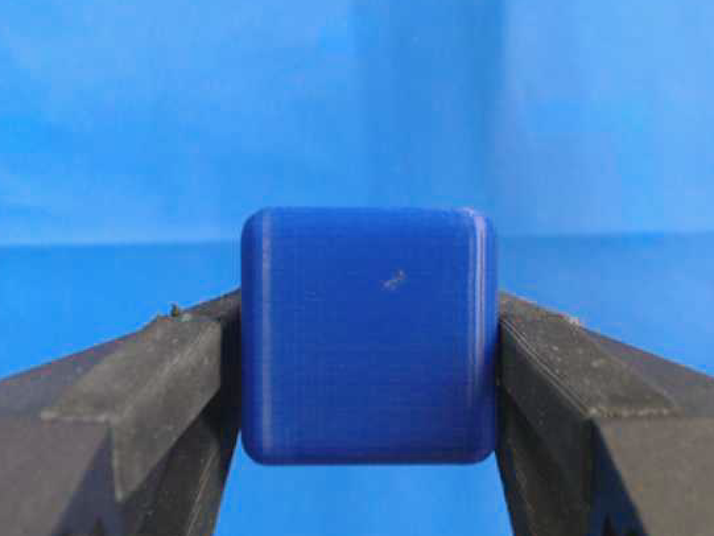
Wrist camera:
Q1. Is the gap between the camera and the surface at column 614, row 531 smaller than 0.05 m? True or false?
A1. False

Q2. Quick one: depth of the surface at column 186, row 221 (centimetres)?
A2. 38.9 cm, roughly.

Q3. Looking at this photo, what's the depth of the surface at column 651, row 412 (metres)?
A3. Estimated at 0.094 m.

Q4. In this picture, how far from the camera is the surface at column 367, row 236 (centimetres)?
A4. The camera is 13.8 cm from the surface at column 367, row 236.

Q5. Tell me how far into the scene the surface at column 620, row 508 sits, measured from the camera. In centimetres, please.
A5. Maybe 9.1 cm.

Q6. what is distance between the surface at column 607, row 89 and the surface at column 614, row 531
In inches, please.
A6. ~13.7 in

